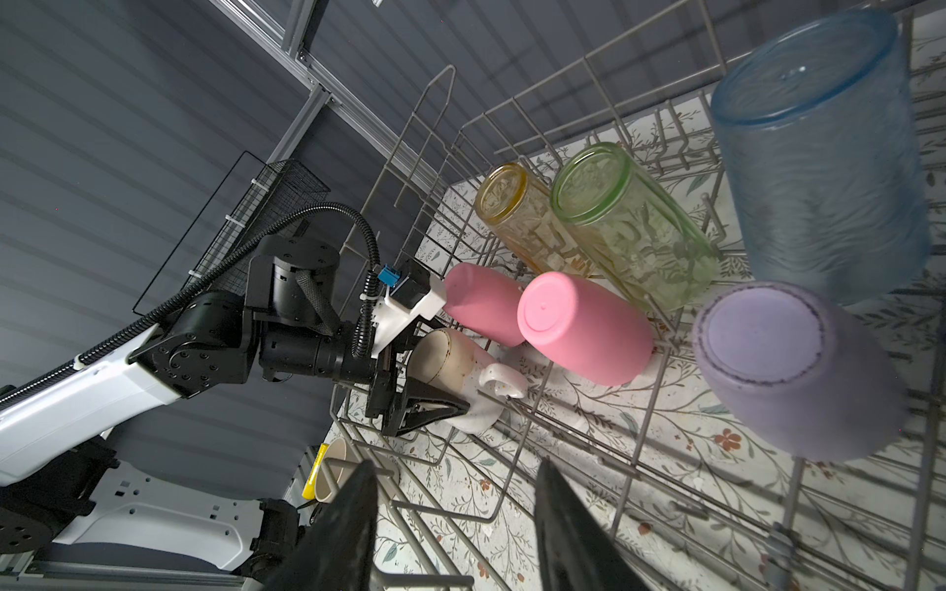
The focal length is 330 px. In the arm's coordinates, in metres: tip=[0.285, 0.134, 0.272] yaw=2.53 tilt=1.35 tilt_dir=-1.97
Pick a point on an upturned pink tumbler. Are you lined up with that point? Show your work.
Upturned pink tumbler: at (481, 302)
Spot straight below the gripper: (716, 573)
Error right in the picture: about -0.090 m
Error up in the picture: about 0.217 m
Picture right, in the arm's axes = (cos(yaw), sin(yaw)) = (cos(2.53), sin(2.53)) = (-0.819, 0.574)
Picture up, in the arm's axes = (-sin(yaw), cos(yaw)) = (-0.574, -0.819)
Move = error right * picture right + error up * picture up = -0.090 * (-0.819, 0.574) + 0.217 * (-0.574, -0.819) = (-0.051, -0.229) m
Target = tip + move = (0.285, 0.134) + (-0.051, -0.229) = (0.234, -0.095) m
Distance to move = sqrt((-0.051)^2 + (-0.229)^2) = 0.235 m
Lined up (within 0.02 m)? 0.235 >= 0.02, so no
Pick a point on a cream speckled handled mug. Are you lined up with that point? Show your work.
Cream speckled handled mug: at (450, 361)
Spot straight below the gripper: (716, 573)
Error right in the picture: about -0.130 m
Error up in the picture: about 0.161 m
Picture right, in the arm's axes = (cos(yaw), sin(yaw)) = (cos(2.53), sin(2.53)) = (-0.819, 0.574)
Picture up, in the arm's axes = (-sin(yaw), cos(yaw)) = (-0.574, -0.819)
Move = error right * picture right + error up * picture up = -0.130 * (-0.819, 0.574) + 0.161 * (-0.574, -0.819) = (0.014, -0.206) m
Target = tip + move = (0.285, 0.134) + (0.014, -0.206) = (0.299, -0.072) m
Distance to move = sqrt(0.014^2 + (-0.206)^2) = 0.206 m
Lined up (within 0.02 m)? 0.206 >= 0.02, so no
